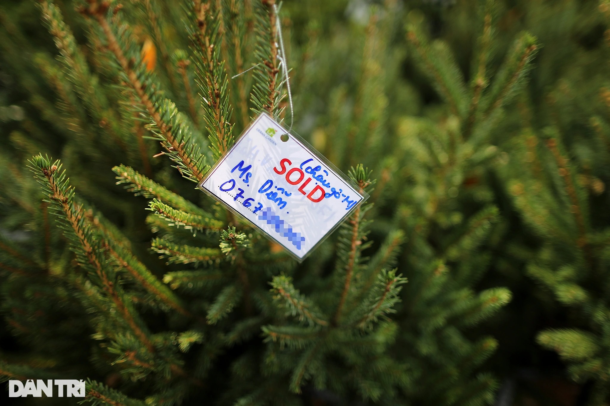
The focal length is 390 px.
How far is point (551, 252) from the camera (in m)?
0.408
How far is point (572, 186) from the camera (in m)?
0.383
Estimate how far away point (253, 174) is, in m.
0.270
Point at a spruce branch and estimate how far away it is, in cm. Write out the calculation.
Position in the image: (83, 237)
Opposite edges: (38, 155), (149, 350)
Span in the image = sqrt((149 - 38)**2 + (350 - 155)**2) = 224 px
Actual span ~ 15.5 cm
Distance from the camera = focal length * actual span / span in the image = 390 * 15.5 / 224 = 27.0 cm
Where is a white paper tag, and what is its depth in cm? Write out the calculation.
Position in the image: (283, 186)
Opposite edges: (225, 153), (340, 221)
Span in the image = sqrt((340 - 225)**2 + (221 - 153)**2) = 134 px
Actual span ~ 9.3 cm
Distance from the camera = focal length * actual span / span in the image = 390 * 9.3 / 134 = 27.1 cm
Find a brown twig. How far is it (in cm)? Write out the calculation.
Position in the image: (90, 253)
Opposite edges: (44, 169), (149, 350)
Span in the image = sqrt((149 - 44)**2 + (350 - 169)**2) = 209 px
Actual span ~ 14.5 cm
Distance from the camera = focal length * actual span / span in the image = 390 * 14.5 / 209 = 27.1 cm
